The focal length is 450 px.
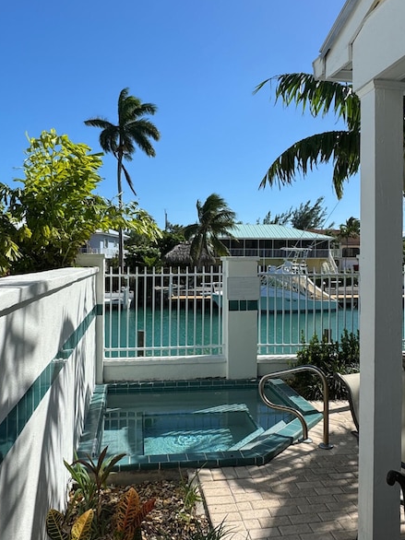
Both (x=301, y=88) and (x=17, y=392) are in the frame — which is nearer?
(x=17, y=392)

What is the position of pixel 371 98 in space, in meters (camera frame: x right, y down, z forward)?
(0.89, -0.91, 2.40)

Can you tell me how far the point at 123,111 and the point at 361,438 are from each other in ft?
104

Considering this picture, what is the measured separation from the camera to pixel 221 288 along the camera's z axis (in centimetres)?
819

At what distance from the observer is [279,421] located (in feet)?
20.9

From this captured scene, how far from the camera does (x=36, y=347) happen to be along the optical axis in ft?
8.25

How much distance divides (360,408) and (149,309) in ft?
48.2

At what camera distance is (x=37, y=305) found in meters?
2.56

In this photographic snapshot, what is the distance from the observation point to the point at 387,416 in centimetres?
244

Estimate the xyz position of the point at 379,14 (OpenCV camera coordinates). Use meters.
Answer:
(0.92, -1.34, 2.35)

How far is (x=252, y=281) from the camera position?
764 centimetres

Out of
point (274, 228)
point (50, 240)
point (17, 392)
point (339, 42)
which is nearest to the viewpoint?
point (17, 392)

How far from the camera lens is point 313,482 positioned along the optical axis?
422cm

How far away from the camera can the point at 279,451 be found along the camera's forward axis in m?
4.89

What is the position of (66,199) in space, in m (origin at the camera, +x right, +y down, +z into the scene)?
(-1.74, -0.91, 5.76)

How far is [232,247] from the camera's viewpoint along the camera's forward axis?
4522cm

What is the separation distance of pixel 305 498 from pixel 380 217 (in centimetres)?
267

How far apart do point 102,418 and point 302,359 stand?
11.3ft

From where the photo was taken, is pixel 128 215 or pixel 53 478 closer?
pixel 53 478

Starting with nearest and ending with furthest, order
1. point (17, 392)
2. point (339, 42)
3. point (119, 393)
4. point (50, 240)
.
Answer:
point (17, 392), point (339, 42), point (50, 240), point (119, 393)

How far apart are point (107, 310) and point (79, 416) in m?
4.59

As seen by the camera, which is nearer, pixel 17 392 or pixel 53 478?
pixel 17 392

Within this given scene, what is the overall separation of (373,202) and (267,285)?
21.0 ft
